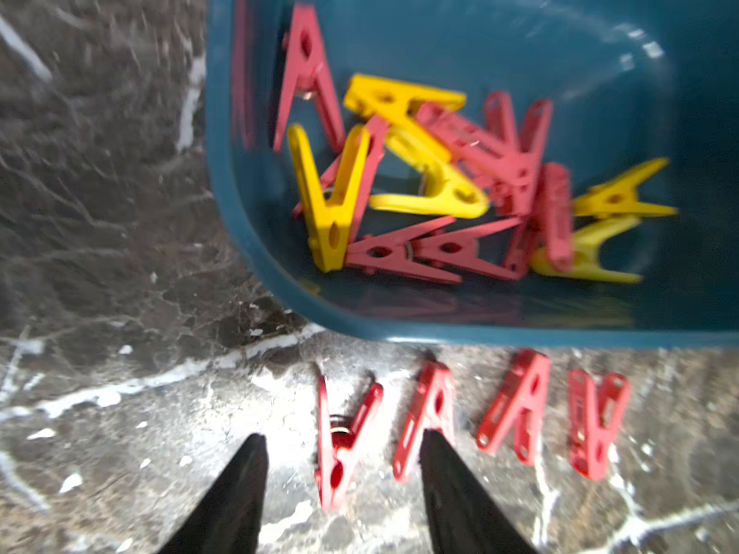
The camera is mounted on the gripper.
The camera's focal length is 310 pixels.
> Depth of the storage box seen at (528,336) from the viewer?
9.9 centimetres
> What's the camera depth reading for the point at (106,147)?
11.7 centimetres
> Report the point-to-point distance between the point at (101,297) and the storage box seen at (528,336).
16.1 centimetres
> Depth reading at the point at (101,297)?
12.0 centimetres
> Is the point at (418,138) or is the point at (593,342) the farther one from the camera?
the point at (418,138)
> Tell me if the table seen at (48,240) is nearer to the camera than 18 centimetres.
yes
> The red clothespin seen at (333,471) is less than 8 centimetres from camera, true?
no
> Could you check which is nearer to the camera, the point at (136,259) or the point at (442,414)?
the point at (136,259)
